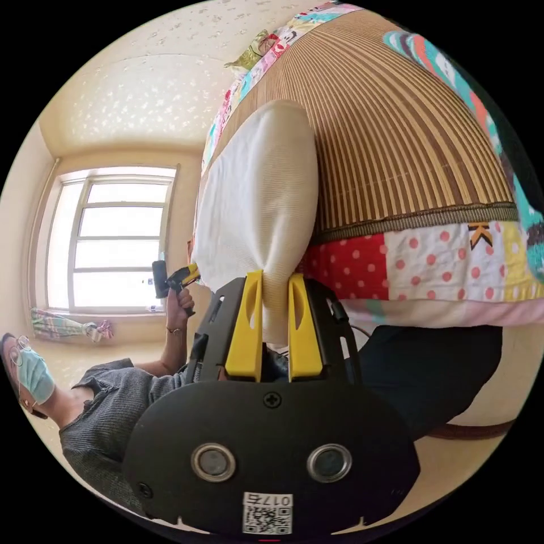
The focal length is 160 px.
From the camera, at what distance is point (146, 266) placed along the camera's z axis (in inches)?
69.93

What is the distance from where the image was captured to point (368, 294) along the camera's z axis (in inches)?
6.59

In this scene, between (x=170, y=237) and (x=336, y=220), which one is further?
(x=170, y=237)

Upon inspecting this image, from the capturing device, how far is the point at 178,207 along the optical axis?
1813 millimetres

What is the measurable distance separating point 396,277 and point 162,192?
9.166 ft

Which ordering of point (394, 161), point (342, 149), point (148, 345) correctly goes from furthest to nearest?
point (148, 345) → point (342, 149) → point (394, 161)

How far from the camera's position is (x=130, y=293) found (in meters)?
1.650

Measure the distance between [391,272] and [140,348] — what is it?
239.0 cm

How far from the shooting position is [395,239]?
0.132 m

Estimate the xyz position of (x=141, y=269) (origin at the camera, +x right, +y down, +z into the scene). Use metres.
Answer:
(-1.789, -0.121, 1.737)

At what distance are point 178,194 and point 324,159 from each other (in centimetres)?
232.3

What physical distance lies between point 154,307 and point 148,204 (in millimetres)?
1485

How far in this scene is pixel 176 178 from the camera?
1742 mm

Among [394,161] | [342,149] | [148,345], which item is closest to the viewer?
[394,161]

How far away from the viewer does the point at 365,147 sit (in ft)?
0.456

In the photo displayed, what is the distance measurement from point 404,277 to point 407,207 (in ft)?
0.235

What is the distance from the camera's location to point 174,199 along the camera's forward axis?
1775 mm

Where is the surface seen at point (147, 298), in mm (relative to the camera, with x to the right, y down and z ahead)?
(-1709, 272, 1765)

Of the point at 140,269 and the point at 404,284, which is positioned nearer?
the point at 404,284

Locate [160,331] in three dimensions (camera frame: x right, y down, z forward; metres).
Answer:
(-1.484, 0.708, 1.738)

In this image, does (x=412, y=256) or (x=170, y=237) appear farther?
(x=170, y=237)

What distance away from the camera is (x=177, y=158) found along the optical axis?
168.9 centimetres

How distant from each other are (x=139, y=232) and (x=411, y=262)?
103.36 inches
